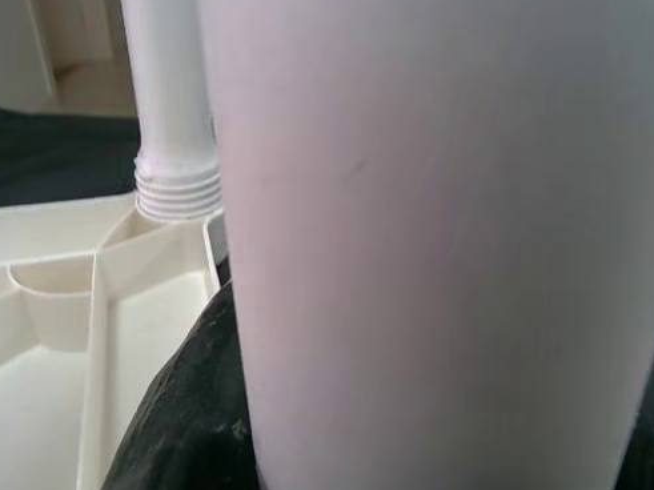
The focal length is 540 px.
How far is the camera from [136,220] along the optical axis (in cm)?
27.1

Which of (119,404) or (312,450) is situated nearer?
(312,450)

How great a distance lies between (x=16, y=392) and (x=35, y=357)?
0.019 m

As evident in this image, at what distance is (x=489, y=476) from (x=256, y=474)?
2.5cm

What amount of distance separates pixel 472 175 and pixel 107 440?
0.602 ft

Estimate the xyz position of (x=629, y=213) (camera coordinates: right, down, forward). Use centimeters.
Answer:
(2.8, -0.3, 4.8)

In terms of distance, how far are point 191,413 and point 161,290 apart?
0.207 meters

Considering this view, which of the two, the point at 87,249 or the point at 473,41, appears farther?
the point at 87,249

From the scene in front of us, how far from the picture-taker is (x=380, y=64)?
0.138ft

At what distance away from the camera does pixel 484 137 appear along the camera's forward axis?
0.044 meters

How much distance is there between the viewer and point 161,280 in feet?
0.849

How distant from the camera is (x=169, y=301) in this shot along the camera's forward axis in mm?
251

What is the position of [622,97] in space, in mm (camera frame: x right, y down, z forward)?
(24, -12, 42)

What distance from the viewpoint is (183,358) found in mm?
64

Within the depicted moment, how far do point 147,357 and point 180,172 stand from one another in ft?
0.307

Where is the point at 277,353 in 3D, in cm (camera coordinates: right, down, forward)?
(-0.5, 1.1, 5.4)

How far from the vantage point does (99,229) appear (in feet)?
0.907

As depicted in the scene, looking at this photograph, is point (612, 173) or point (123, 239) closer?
point (612, 173)

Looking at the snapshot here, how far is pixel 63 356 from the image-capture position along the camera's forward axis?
0.810 ft

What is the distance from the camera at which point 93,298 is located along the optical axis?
0.234m

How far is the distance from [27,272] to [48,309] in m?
0.025
